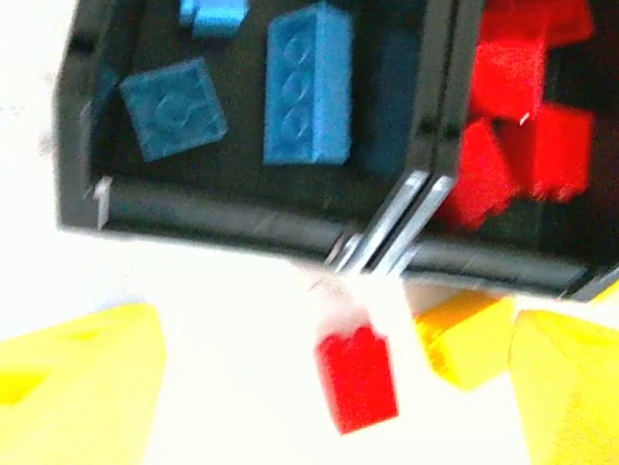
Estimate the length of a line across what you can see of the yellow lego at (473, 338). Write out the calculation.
Real size: about 4.2 cm
Endpoints: (452, 297), (493, 376)
Size in pixels = sqrt((493 - 452)^2 + (376 - 297)^2) = 89 px
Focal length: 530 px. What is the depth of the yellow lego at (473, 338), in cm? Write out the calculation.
Distance = focal length * real size / size in pixels = 530 * 4.2 / 89 = 25.0 cm
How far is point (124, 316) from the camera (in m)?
0.086
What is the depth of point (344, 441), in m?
0.251
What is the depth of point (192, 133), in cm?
21.9
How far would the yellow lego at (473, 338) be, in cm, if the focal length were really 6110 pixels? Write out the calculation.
Distance = focal length * real size / size in pixels = 6110 * 4.2 / 89 = 288.3 cm
